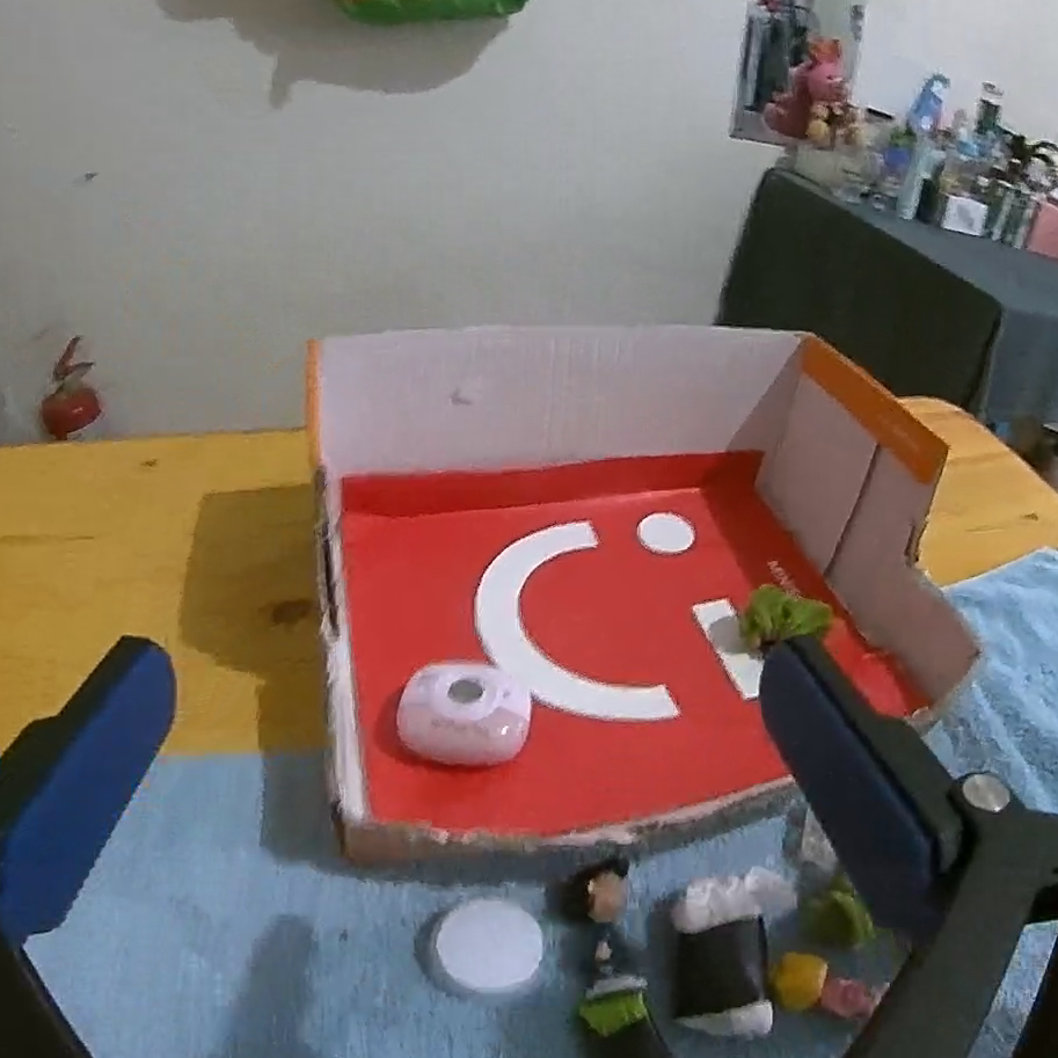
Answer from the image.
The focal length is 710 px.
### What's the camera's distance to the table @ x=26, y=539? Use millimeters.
356 millimeters

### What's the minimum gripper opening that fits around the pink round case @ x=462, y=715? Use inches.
2.0 inches

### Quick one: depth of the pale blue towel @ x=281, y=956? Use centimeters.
18.9 centimeters

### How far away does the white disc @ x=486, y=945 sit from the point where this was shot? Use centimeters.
19.2 centimeters

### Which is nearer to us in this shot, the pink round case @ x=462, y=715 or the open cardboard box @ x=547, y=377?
the pink round case

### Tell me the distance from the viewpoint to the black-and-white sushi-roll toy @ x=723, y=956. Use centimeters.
17.9 centimeters

